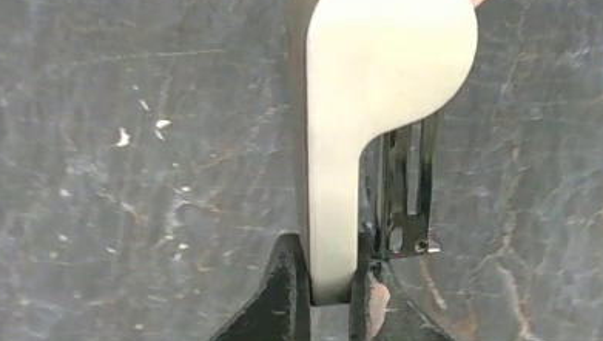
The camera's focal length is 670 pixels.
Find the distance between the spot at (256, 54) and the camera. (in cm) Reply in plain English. From the lens, the spot at (256, 54) is about 37.6 centimetres away.
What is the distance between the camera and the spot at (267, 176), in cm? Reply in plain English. The camera sees the spot at (267, 176) at a depth of 35.5 centimetres.
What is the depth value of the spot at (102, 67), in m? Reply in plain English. Looking through the camera, the spot at (102, 67) is about 0.406 metres away.
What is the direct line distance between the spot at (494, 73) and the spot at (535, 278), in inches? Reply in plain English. The direct distance between the spot at (494, 73) and the spot at (535, 278) works out to 4.1 inches.
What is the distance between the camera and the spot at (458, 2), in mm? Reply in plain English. Seen from the camera, the spot at (458, 2) lies at a depth of 93 millimetres.
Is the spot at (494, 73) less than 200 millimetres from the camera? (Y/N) N
